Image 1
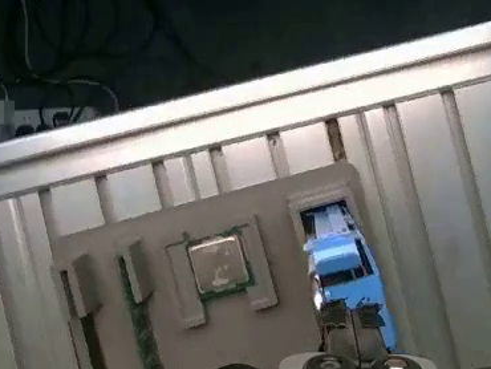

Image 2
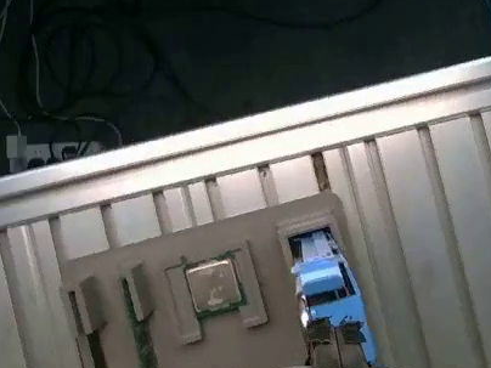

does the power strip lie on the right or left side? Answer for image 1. left
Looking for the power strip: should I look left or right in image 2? left
